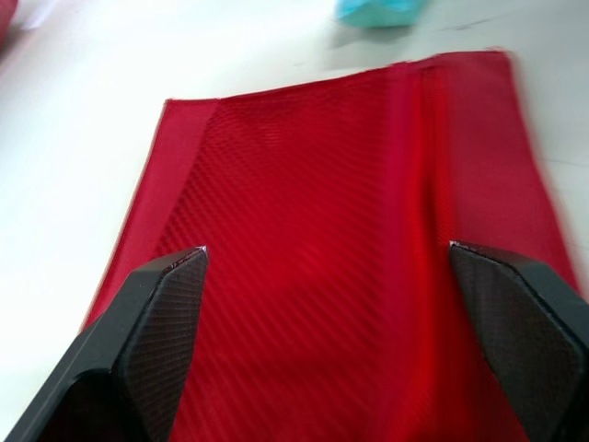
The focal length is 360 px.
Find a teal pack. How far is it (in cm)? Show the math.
Pixel: (359, 18)
Endpoints: (337, 13), (418, 13)
Size in the image = 418 − 337 = 81 px
Actual size ≈ 4.1 cm
Distance = focal length × actual size / size in the image = 360 × 4.1 / 81 = 18.2 cm
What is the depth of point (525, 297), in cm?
6.7
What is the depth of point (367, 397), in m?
0.09
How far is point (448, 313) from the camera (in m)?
0.10
